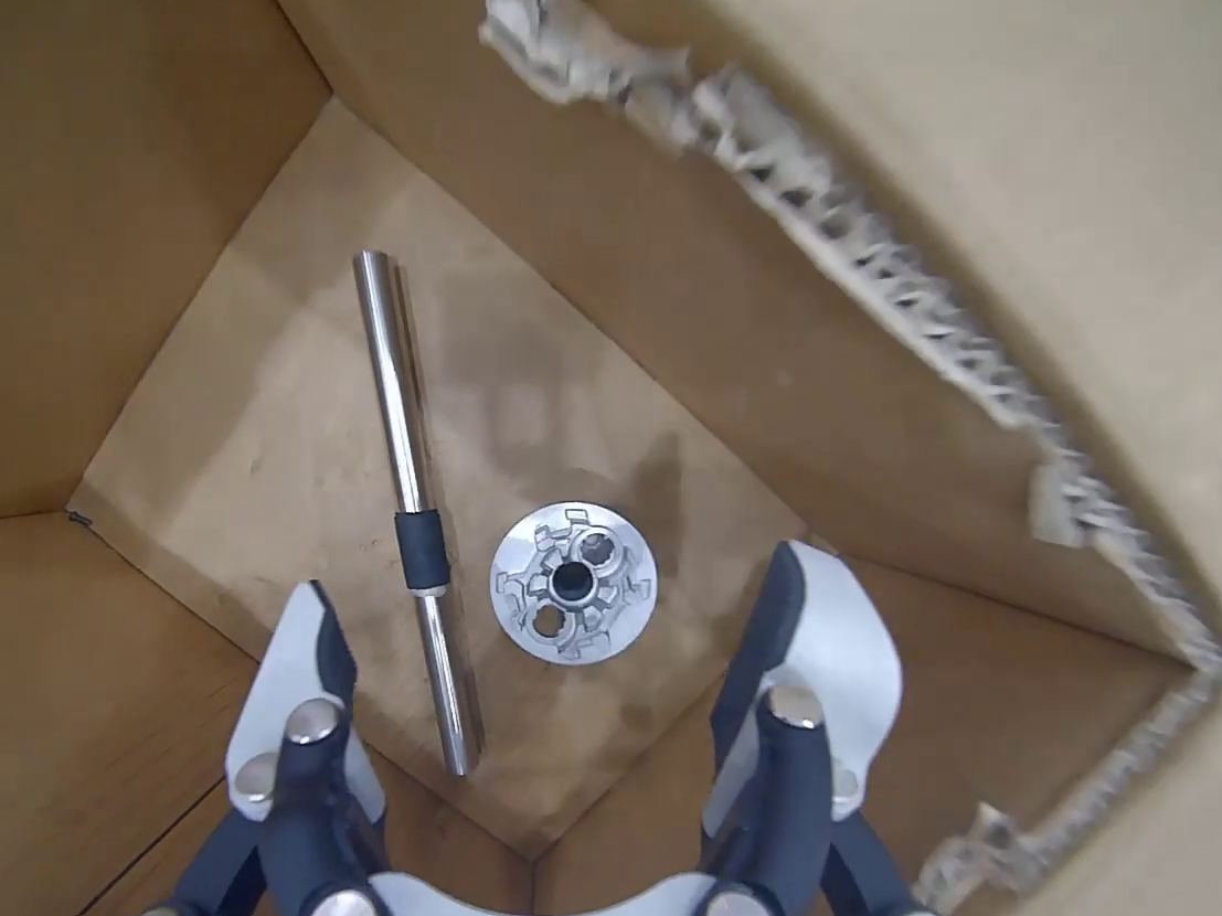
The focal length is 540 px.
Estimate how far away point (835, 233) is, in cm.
8.1
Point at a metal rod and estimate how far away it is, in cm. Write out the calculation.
Location: (406, 445)
Opposite edges: (372, 250), (465, 776)
Size in the image = sqrt((465 - 372)^2 + (776 - 250)^2) = 534 px
Actual size: about 23.2 cm
Depth = focal length * actual size / size in the image = 540 * 23.2 / 534 = 23.5 cm
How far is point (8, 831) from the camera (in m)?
0.13
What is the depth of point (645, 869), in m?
0.20
